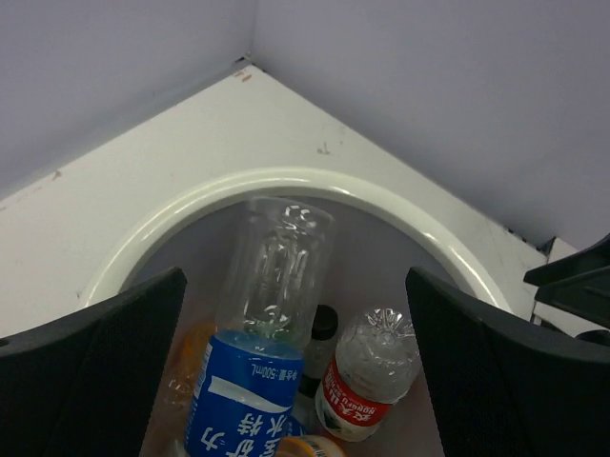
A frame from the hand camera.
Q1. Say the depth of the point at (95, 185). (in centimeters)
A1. About 53.4 cm

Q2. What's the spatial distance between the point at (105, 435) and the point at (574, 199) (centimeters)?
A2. About 74.7 cm

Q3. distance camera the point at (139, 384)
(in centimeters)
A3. About 11.3 cm

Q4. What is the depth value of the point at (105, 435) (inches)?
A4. About 3.7 in

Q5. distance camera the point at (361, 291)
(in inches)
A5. About 13.2 in

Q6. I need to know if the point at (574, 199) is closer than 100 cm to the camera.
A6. Yes

